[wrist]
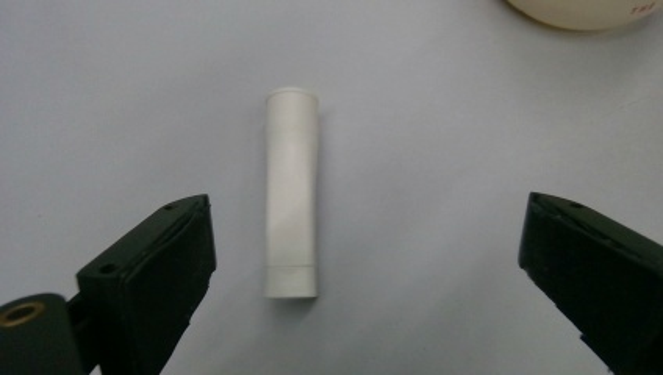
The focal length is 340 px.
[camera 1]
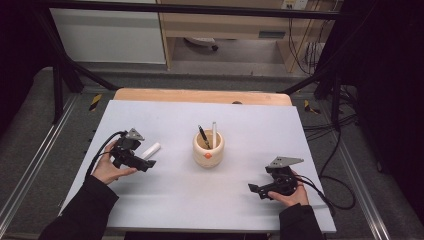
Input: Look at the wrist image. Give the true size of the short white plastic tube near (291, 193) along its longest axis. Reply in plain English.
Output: The overall length of the short white plastic tube near (291, 193) works out to 87 mm.
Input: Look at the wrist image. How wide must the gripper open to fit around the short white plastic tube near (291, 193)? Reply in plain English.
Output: To grasp the short white plastic tube near (291, 193), the gripper must open about 20 mm.
